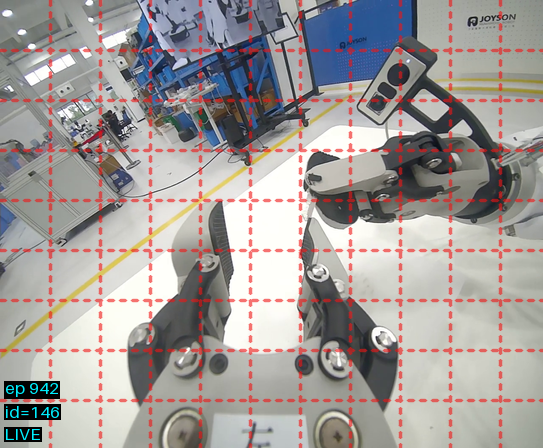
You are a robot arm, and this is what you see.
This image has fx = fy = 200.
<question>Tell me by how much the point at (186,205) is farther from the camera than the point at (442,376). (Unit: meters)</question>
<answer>1.83 meters</answer>
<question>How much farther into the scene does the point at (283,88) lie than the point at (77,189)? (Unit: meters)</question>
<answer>0.49 meters</answer>
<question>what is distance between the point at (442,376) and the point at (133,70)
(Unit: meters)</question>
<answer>5.71 meters</answer>
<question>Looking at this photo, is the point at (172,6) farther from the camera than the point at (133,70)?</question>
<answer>no</answer>
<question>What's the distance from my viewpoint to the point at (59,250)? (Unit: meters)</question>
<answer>2.28 meters</answer>
